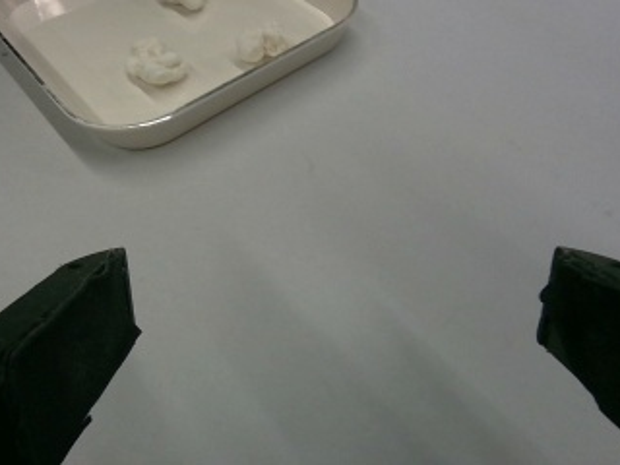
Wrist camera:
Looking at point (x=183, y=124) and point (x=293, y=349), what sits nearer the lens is point (x=293, y=349).
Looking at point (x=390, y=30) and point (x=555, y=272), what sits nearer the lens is point (x=555, y=272).
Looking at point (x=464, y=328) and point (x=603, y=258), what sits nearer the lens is point (x=603, y=258).
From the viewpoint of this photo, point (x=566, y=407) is 12.6 centimeters away.
